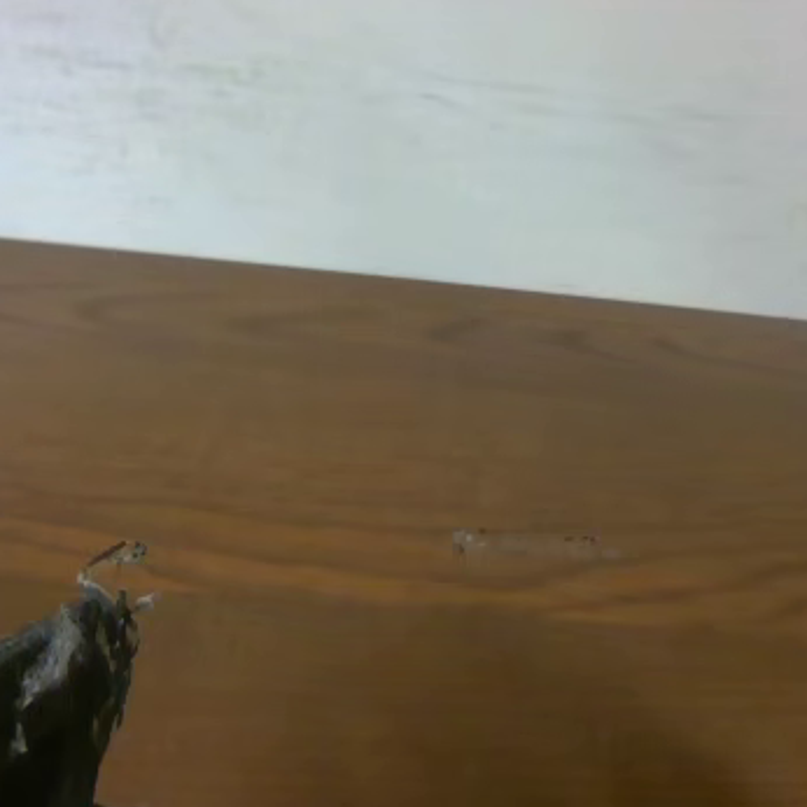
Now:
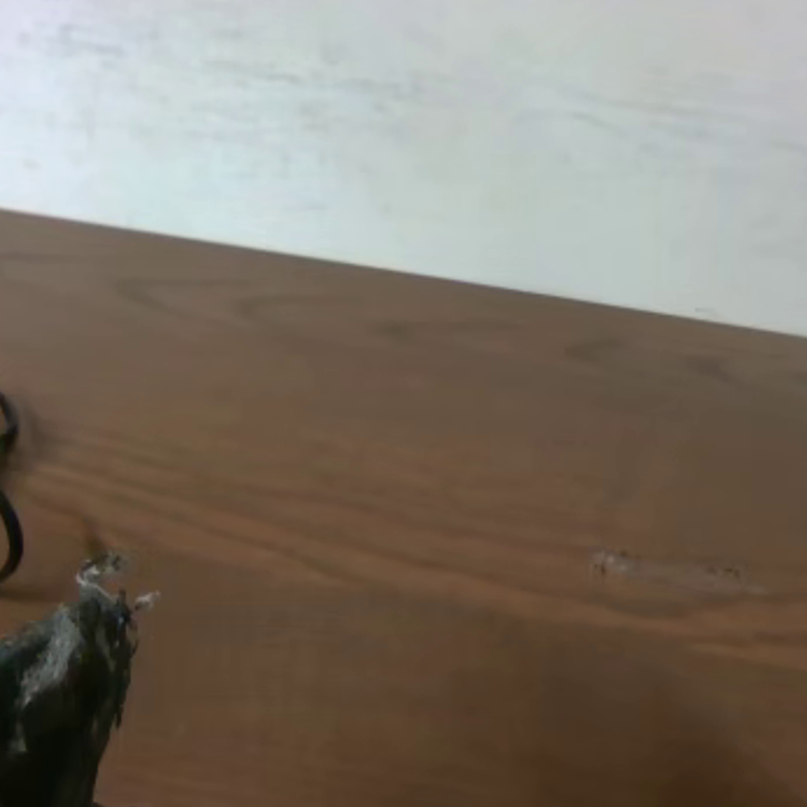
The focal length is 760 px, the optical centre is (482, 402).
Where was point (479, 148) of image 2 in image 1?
[326, 132]
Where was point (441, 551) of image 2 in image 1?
[296, 545]
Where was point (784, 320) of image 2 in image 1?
[643, 291]
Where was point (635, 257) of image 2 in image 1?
[494, 237]
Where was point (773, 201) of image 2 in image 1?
[621, 175]
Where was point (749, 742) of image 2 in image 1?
[602, 702]
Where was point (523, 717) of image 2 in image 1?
[378, 704]
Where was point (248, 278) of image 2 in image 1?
[91, 279]
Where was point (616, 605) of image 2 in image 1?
[474, 582]
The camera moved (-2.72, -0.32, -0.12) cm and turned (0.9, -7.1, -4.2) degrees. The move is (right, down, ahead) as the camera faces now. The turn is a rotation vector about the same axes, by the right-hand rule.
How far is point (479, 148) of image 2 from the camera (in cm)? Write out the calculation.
Match in image 1: (326, 132)
Lens distortion: small
With the camera's turn undone = (326, 132) rotated by (-0.9, 7.1, 4.2) degrees = (442, 142)
Disparity in x = 442 - 479 = -37 px
Pixels from centre = 442 - 482 = -40 px
Depth = (focal length × move right - pixels from centre × move ahead) / disparity = (760 × (-2.72) - (-40) × (-0.12)) / (-37) = (-2067.2 - 4.8) / (-37) = -2072 / (-37) = 56.0 cm
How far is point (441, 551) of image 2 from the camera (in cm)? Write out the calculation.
Match in image 1: (296, 545)
Lens distortion: small
With the camera's turn undone = (296, 545) rotated by (-0.9, 7.1, 4.2) degrees = (383, 544)
Disparity in x = 383 - 441 = -58 px
Pixels from centre = 383 - 482 = -99 px
Depth = (focal length × move right - pixels from centre × move ahead) / disparity = (760 × (-2.72) - (-99) × (-0.12)) / (-58) = (-2067.2 - 11.88) / (-58) = -2079.08 / (-58) = 35.8 cm
